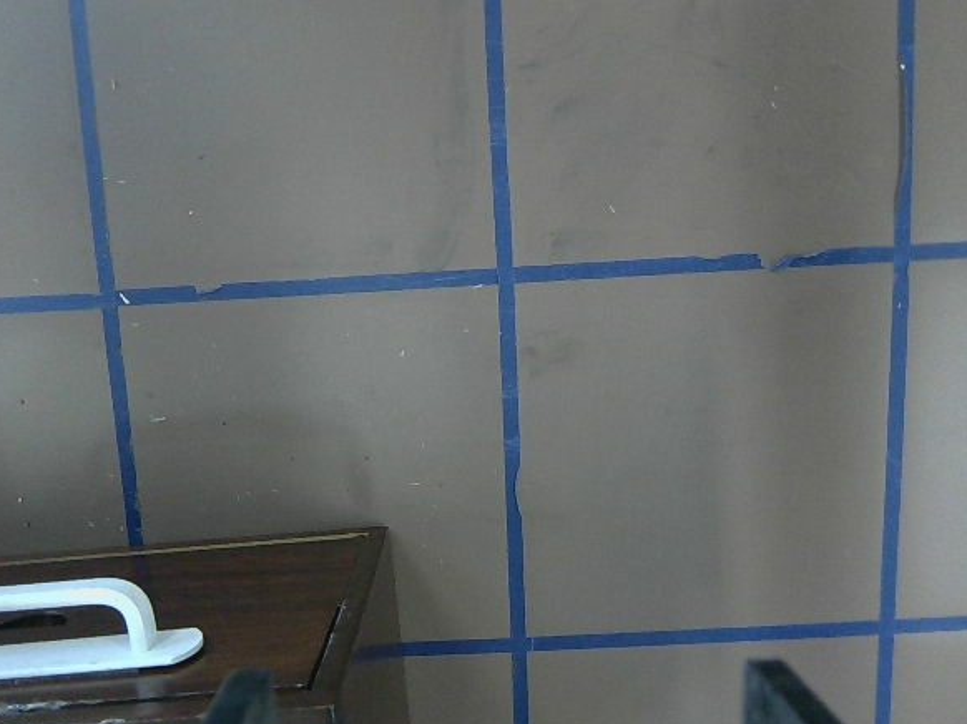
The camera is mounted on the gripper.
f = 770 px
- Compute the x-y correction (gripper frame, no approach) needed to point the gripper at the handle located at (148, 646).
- left by 14.1 cm; down by 6.6 cm
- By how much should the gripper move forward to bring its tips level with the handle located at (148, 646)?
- 16.5 cm
